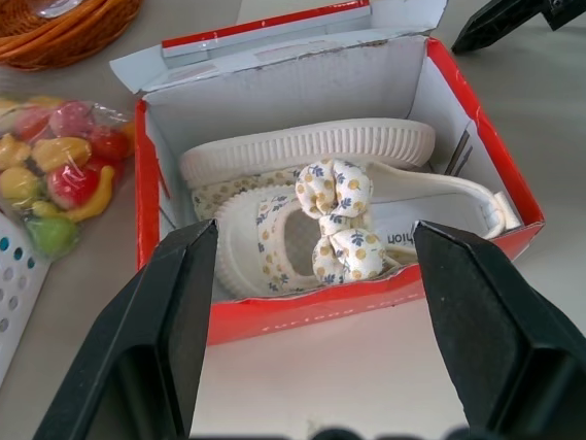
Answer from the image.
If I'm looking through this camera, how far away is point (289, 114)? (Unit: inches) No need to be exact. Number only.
11
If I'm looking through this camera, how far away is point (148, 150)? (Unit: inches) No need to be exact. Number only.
10
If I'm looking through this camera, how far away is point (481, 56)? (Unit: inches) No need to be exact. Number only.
14
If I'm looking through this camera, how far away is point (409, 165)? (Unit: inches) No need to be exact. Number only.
10
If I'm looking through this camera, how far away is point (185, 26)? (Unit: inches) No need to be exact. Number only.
17
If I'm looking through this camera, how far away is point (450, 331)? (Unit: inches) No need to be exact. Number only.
3
